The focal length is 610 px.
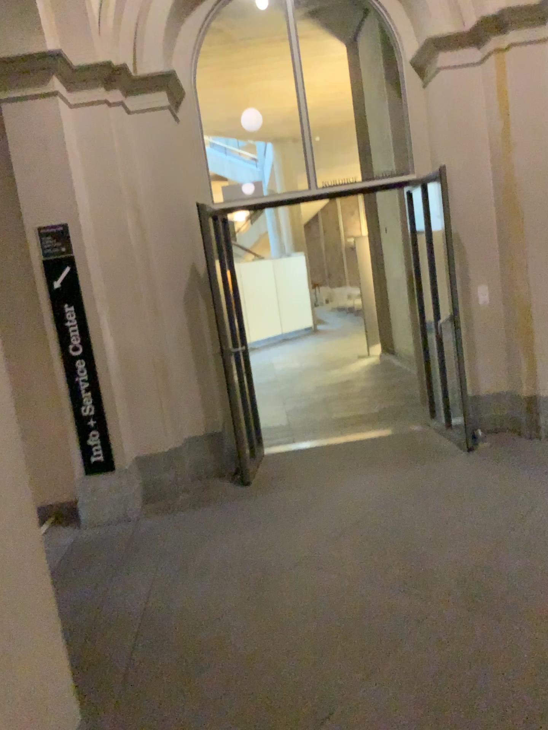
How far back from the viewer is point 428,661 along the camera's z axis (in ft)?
7.84

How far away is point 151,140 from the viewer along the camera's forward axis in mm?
4582

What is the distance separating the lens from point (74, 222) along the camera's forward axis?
4.03 m

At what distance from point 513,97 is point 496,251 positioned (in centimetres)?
112

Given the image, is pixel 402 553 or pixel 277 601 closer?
pixel 277 601

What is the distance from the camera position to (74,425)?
14.0 ft

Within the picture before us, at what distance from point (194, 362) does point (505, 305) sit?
2.47 meters

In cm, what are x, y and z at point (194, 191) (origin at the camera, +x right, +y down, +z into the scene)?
(-63, -134, 494)

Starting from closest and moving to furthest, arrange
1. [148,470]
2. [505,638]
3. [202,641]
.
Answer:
[505,638], [202,641], [148,470]

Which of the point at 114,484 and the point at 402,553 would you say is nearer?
the point at 402,553

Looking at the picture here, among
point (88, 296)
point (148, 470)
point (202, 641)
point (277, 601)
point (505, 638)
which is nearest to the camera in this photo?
point (505, 638)

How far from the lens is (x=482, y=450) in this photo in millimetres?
4828

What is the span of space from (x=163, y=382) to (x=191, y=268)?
0.98 meters

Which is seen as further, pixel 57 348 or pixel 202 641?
pixel 57 348

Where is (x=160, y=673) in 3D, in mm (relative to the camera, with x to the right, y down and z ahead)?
(-469, 1314, 2541)

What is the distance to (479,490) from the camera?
159 inches

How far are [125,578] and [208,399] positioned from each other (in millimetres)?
1756

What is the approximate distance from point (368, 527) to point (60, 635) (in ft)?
6.99

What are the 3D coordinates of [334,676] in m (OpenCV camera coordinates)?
(0.24, 1.24, 2.38)

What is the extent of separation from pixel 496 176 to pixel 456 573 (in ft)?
10.0

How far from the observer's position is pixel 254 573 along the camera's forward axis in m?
3.31

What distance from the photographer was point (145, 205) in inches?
180

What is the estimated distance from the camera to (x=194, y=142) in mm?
4945
